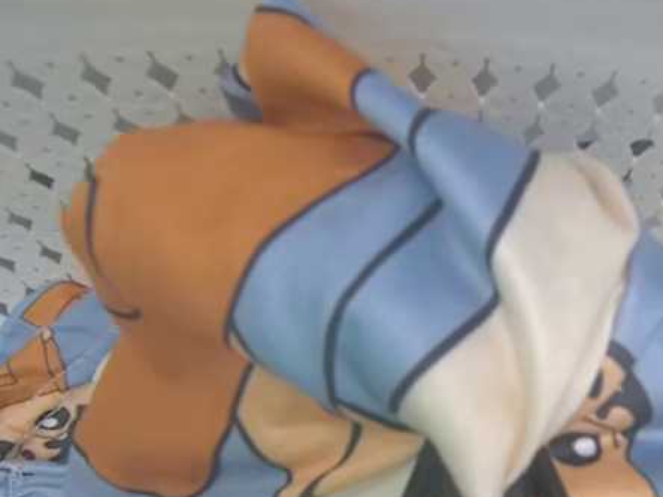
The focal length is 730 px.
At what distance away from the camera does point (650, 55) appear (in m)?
0.13

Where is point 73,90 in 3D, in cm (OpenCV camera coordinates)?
(-4.7, -2.9, 15.4)

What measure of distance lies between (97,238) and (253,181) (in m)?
0.03

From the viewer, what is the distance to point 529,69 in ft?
0.46

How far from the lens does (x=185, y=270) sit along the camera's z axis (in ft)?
0.38

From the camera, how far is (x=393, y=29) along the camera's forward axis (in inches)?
5.32

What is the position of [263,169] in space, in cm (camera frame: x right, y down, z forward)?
(-0.9, -1.1, 11.6)

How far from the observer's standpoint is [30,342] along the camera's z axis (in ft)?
0.71

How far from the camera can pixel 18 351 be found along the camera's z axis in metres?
0.22

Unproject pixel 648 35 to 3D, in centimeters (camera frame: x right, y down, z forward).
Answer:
(5.6, -3.8, 12.8)

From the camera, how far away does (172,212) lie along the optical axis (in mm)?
119

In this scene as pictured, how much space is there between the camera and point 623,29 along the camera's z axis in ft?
0.42

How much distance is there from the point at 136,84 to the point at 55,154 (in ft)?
0.10

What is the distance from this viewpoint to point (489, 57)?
0.14 metres
